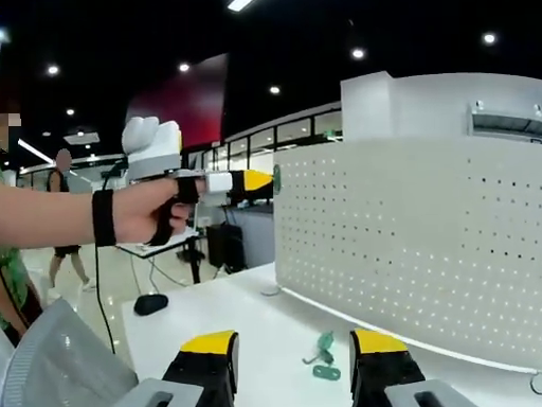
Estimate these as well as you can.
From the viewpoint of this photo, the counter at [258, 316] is 456 mm away.
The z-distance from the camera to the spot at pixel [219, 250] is 2774 mm.
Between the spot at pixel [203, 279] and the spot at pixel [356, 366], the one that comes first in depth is the spot at pixel [356, 366].
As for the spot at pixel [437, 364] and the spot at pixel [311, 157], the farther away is the spot at pixel [311, 157].
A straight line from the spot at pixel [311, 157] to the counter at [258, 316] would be 372 mm long.
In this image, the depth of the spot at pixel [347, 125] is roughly 2743 mm.
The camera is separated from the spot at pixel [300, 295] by 547 mm.
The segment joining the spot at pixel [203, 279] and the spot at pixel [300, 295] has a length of 2252 mm.
